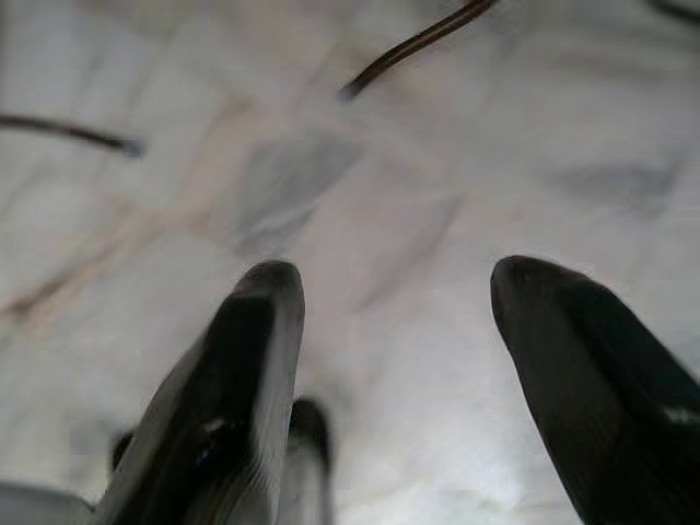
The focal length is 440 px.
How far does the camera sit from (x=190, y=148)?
794 mm

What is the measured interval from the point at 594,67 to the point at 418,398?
70.7cm

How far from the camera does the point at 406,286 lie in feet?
2.175

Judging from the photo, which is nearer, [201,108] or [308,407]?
[308,407]

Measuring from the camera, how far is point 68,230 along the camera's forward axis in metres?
0.770

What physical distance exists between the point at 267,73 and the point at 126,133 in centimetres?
28.4

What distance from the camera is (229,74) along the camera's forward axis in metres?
0.826

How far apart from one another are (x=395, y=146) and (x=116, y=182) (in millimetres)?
506

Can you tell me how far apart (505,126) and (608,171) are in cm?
20.2

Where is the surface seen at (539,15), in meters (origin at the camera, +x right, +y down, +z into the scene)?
(0.371, -0.470, 0.847)

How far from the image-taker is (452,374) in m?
0.613

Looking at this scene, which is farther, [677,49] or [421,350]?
[677,49]

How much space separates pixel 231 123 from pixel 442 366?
56.4 cm

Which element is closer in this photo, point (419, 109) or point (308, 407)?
point (308, 407)

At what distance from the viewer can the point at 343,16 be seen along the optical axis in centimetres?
84.6

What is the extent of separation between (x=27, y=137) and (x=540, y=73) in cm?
97.3

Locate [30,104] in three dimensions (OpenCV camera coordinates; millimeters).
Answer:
(-603, -286, 818)

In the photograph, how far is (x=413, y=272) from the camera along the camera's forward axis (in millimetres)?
672

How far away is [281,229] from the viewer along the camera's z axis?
0.727m

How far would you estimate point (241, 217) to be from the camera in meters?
0.747

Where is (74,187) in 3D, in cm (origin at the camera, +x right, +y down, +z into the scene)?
(-49.8, -12.5, 78.7)
